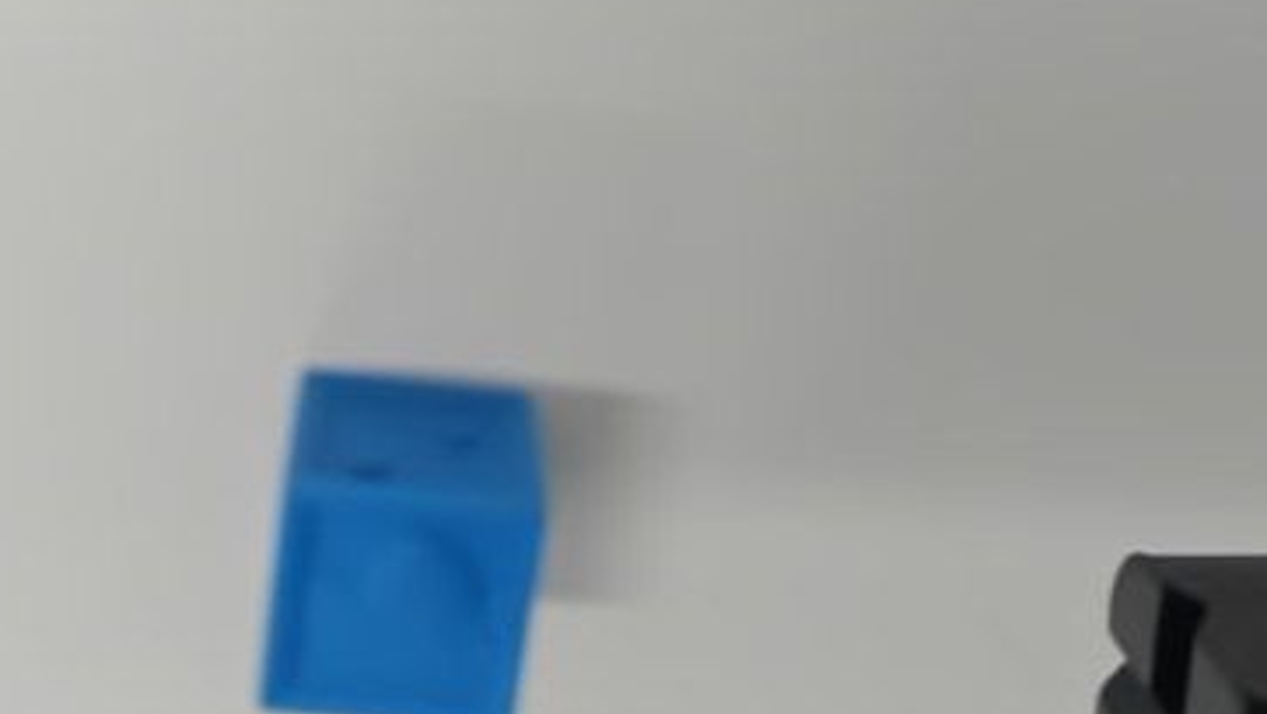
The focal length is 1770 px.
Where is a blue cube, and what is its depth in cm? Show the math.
Pixel: (418, 477)
Endpoints: (283, 536), (537, 564)
Span in the image = sqrt((537 - 283)^2 + (564 - 536)^2) = 256 px
True span: about 5.2 cm
Distance = focal length * true span / span in the image = 1770 * 5.2 / 256 = 36.0 cm
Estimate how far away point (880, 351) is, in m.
0.402
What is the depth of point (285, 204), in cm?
38.9
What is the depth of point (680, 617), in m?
0.422
